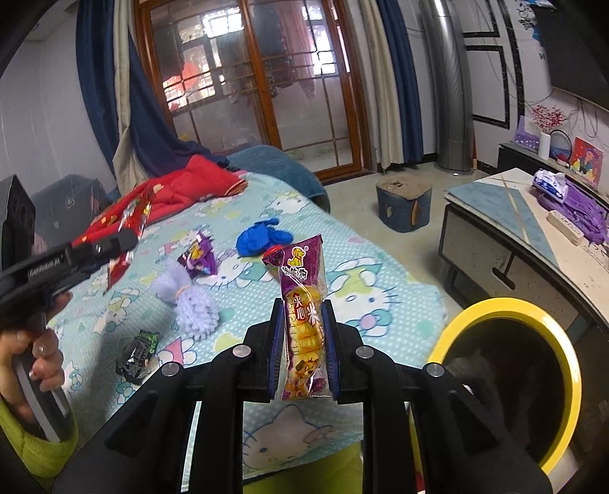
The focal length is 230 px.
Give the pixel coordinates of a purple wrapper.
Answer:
(198,255)

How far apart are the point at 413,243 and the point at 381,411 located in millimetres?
1248

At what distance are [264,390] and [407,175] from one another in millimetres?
1485

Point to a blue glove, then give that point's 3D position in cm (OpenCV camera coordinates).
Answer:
(263, 236), at (-5.6, -1.9, 33.1)

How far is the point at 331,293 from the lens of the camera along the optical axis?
25.0cm

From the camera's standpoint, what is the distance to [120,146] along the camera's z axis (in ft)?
3.047

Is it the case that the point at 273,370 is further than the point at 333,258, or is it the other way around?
the point at 333,258

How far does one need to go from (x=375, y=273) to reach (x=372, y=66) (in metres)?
2.002

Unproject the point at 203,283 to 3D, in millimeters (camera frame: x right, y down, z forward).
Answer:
(-140, 48, 308)

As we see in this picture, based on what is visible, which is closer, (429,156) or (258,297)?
(258,297)

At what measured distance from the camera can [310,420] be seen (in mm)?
148

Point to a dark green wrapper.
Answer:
(139, 353)

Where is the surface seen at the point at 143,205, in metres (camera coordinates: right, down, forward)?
(-0.147, -0.041, 0.178)

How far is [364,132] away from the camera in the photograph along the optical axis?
1.894 metres

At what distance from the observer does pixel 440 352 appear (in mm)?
196

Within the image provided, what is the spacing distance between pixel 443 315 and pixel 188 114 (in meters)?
1.965

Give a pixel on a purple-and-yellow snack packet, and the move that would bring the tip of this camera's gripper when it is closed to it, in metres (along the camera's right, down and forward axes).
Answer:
[305, 312], offset (0.000, -0.008, -0.027)

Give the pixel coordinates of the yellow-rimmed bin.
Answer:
(533,361)

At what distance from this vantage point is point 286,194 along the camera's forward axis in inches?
19.73

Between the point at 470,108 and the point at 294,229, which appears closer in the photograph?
the point at 294,229

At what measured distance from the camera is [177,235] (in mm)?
454

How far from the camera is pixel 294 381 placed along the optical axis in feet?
0.293
